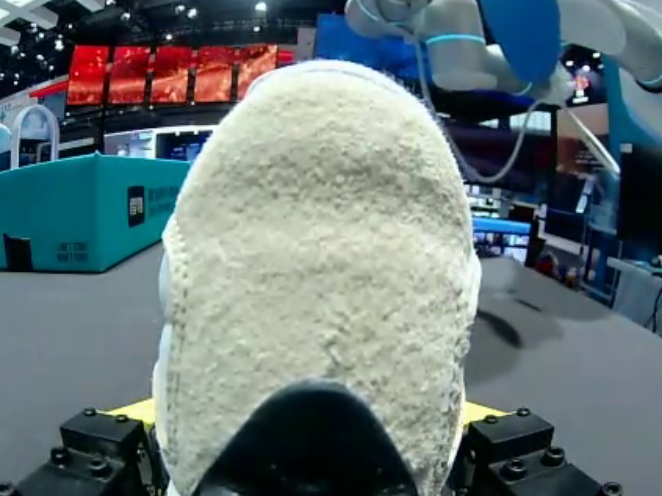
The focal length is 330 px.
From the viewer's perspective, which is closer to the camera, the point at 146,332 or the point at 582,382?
the point at 582,382

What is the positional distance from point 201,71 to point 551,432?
18.915ft

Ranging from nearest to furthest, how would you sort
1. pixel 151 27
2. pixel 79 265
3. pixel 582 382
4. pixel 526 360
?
1. pixel 582 382
2. pixel 526 360
3. pixel 79 265
4. pixel 151 27

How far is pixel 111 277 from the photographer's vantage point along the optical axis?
0.310 meters

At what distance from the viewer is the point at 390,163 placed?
63mm

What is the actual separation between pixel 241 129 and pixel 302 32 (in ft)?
19.141

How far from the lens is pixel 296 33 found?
15.268 feet

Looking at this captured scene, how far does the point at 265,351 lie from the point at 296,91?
5.2 cm

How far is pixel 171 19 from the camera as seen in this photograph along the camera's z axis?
4.026 m

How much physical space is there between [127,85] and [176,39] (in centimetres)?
109.0

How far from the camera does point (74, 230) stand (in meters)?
0.305

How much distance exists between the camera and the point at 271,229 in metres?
0.061

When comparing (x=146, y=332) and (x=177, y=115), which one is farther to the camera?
(x=177, y=115)

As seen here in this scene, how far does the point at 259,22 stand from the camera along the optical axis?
4.487 metres

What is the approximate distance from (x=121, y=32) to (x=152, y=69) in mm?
1070

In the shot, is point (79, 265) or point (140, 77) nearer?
point (79, 265)

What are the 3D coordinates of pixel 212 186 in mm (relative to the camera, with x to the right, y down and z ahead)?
(-23, -12, 62)

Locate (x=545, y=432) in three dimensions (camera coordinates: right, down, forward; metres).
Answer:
(0.058, 0.047, 0.064)

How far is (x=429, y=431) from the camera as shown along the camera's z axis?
0.058m

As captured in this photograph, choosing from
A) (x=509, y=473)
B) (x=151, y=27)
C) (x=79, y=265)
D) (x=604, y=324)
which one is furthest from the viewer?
(x=151, y=27)

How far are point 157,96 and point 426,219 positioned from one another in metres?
5.785

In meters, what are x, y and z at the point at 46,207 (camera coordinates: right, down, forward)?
(-0.345, -0.060, 0.291)

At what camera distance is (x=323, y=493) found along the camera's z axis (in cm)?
4.7
